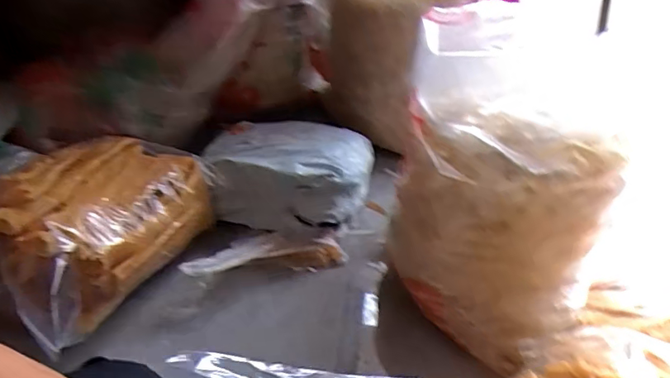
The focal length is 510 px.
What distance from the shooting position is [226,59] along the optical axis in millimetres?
1098

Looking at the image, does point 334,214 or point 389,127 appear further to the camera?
point 389,127

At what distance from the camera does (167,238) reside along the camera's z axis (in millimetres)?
954

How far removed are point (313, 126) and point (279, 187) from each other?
0.22 m

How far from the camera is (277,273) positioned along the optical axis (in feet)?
3.49

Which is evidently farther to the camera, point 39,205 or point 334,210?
point 334,210

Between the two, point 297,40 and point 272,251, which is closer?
point 272,251

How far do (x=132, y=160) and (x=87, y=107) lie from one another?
9.15 inches

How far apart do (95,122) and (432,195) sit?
0.78 meters

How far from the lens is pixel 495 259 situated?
0.84 meters

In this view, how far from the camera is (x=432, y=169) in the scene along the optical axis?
0.82 meters

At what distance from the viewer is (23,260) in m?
0.84

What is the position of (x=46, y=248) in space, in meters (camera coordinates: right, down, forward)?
(-0.442, 0.092, 0.814)

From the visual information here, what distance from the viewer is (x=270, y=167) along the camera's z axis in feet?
3.51

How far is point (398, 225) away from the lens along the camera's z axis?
95.6 cm

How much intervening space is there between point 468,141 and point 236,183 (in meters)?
0.53

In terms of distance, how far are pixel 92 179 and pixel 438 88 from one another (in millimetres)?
647

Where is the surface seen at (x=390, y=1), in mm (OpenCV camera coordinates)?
(120, -406, 1115)

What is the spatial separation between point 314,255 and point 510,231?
0.41m

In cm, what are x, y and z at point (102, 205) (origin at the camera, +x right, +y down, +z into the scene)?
(-39.9, 2.9, 90.7)

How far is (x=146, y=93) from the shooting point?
112.6 cm

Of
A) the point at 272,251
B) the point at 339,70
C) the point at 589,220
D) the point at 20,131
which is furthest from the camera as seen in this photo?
the point at 339,70

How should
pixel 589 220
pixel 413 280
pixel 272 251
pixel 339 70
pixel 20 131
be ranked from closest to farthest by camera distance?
pixel 589 220 < pixel 413 280 < pixel 272 251 < pixel 20 131 < pixel 339 70
